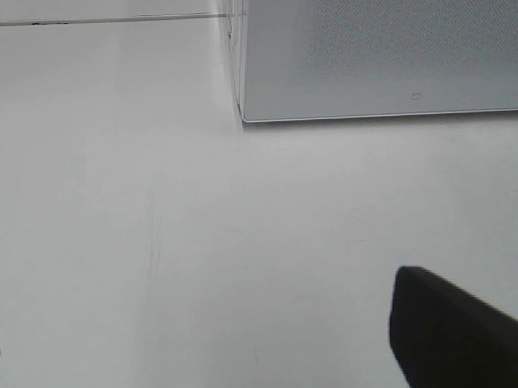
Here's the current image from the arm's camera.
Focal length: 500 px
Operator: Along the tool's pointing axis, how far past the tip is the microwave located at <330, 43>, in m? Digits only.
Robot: 0.37
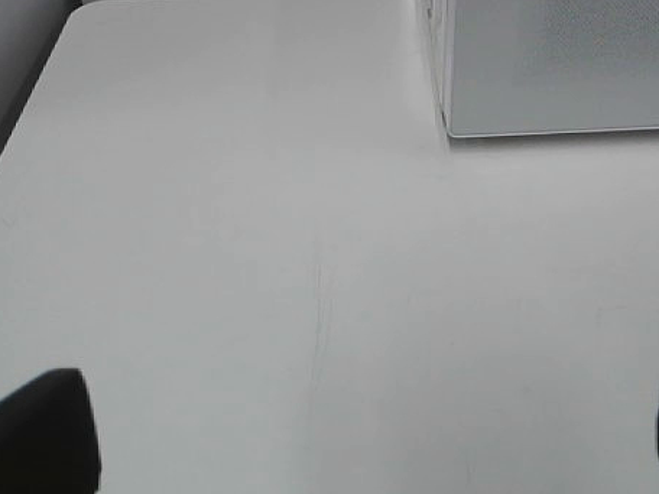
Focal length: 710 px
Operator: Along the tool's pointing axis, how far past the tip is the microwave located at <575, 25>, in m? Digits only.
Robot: 0.37
